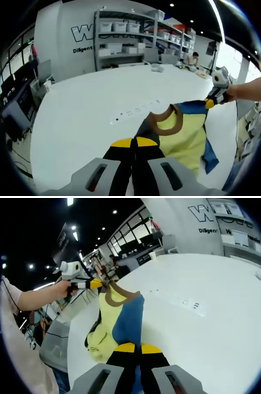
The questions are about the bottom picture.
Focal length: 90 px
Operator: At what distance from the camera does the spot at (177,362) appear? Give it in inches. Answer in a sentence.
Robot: Along the camera's viewing axis, the spot at (177,362) is 5.6 in out.
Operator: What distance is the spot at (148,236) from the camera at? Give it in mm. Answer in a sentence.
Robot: The estimated depth of the spot at (148,236) from the camera is 2797 mm.
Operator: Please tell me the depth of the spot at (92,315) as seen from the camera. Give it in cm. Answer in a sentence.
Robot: The camera is separated from the spot at (92,315) by 53.1 cm.
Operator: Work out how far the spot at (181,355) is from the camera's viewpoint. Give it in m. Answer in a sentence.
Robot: Along the camera's viewing axis, the spot at (181,355) is 0.149 m out.
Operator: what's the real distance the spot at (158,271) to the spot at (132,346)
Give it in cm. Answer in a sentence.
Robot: A straight line from the spot at (158,271) to the spot at (132,346) would be 57.6 cm long.
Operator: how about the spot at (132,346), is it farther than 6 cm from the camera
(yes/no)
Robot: yes
